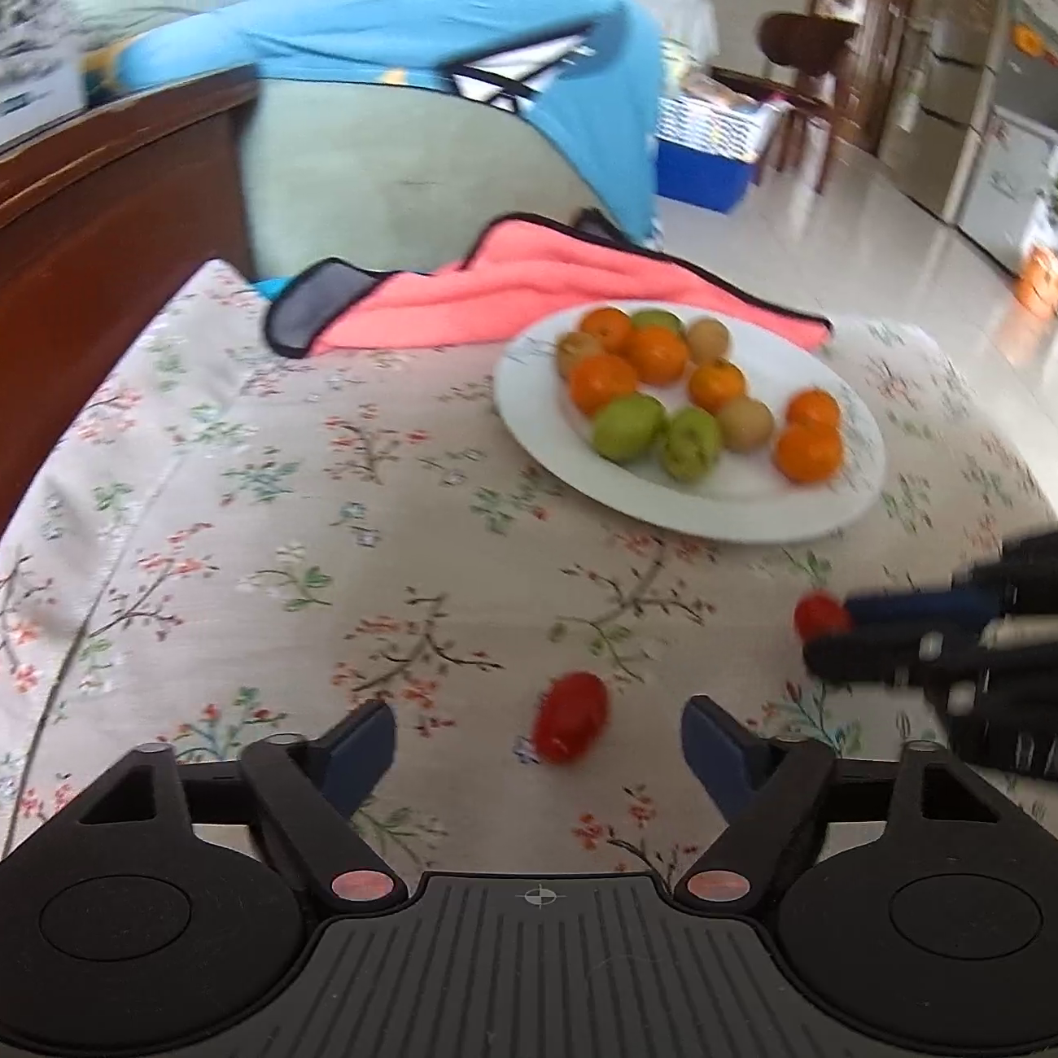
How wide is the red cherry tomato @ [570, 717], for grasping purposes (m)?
0.022m
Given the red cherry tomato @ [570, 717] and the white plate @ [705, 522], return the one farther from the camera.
the white plate
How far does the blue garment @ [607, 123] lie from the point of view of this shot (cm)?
33.8cm
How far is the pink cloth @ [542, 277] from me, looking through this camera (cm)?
34.6cm
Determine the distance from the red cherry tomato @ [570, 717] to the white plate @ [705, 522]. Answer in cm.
10.3cm
